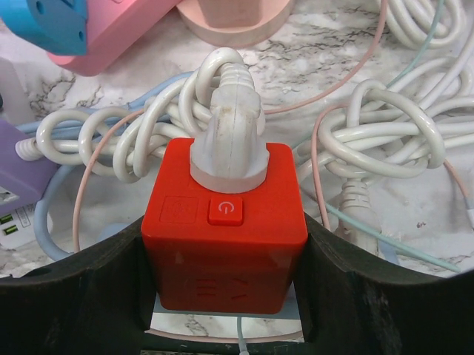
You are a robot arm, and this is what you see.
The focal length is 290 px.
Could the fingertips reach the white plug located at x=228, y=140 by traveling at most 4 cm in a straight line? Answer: no
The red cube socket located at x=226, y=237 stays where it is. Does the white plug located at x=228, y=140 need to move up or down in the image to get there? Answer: down
